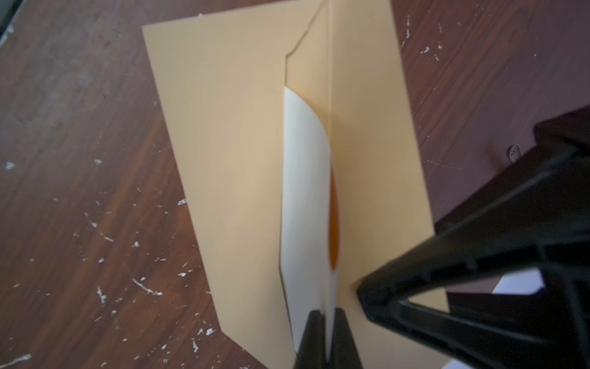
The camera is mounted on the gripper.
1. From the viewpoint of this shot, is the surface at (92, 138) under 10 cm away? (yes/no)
no
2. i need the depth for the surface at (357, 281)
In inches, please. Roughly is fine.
Close to 4 in.
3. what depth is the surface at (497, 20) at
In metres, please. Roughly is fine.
It's about 0.27 m away.
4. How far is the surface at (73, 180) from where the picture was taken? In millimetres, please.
166 mm.
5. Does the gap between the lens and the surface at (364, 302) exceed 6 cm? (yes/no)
yes
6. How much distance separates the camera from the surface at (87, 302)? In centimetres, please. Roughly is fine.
Looks like 19 cm.
